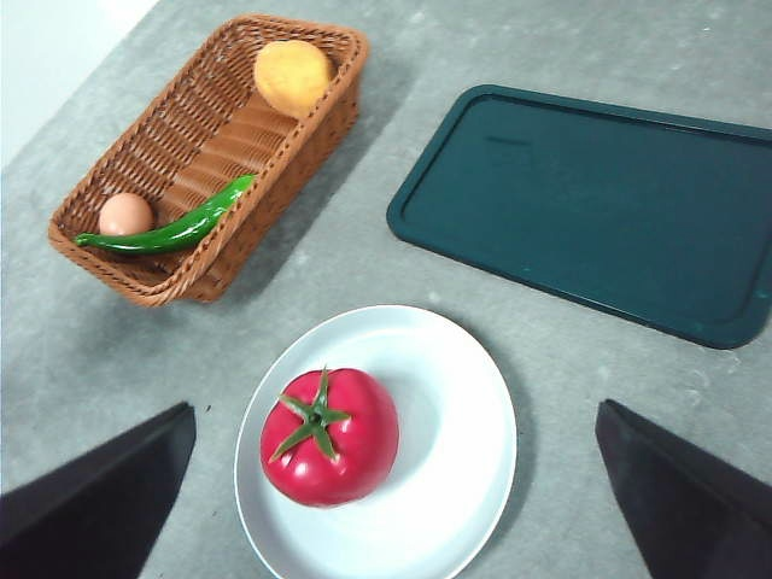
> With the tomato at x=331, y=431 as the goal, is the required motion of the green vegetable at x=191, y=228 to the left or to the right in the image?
right
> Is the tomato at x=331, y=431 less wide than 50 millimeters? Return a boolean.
false
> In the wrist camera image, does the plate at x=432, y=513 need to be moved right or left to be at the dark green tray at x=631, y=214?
right
